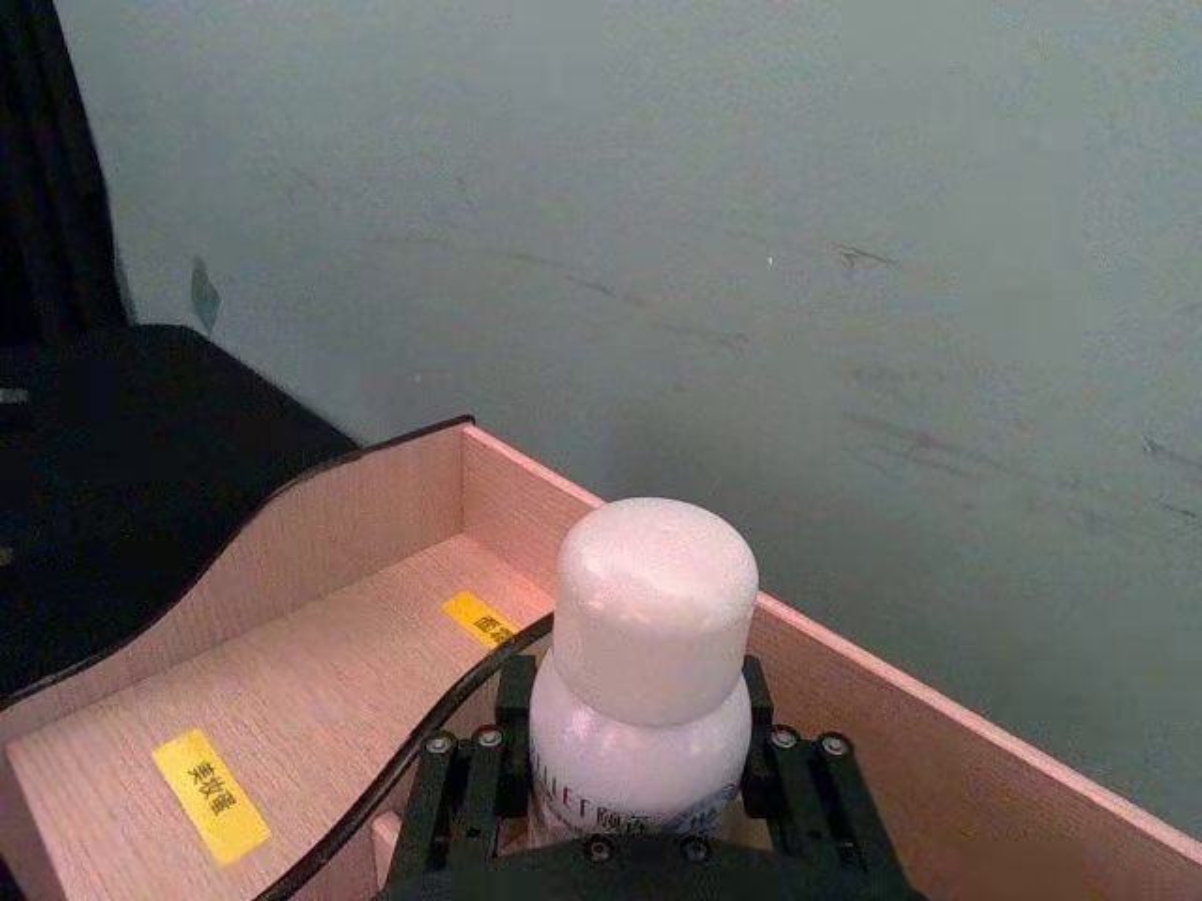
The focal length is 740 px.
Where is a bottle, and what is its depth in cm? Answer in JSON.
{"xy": [641, 708], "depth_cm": 11.9}
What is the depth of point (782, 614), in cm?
21.9
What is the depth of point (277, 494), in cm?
25.7
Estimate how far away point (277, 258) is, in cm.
56.9
